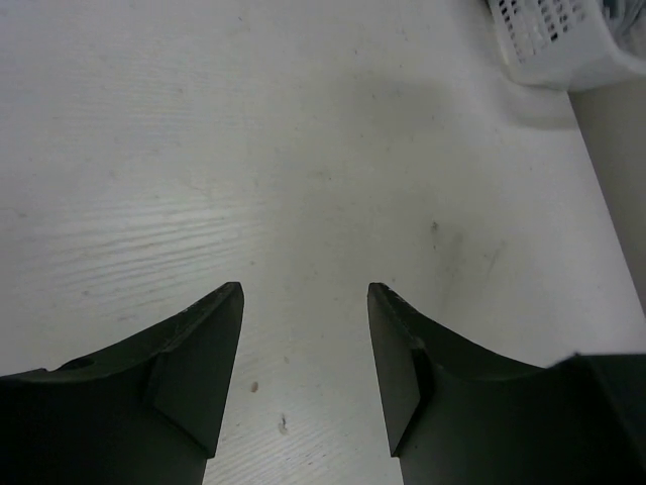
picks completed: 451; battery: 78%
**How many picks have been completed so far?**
So far, 451 picks have been completed.

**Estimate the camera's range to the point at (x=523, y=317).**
roughly 37.7 cm

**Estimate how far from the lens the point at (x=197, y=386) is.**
roughly 9.9 cm

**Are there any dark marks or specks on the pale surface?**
Yes, there are a few dark marks and specks on it.

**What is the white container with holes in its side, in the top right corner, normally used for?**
Holding or storing small items

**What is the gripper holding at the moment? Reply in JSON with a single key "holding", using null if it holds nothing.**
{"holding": null}

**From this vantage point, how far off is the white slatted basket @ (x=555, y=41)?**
roughly 41.7 cm

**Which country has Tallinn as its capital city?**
Estonia

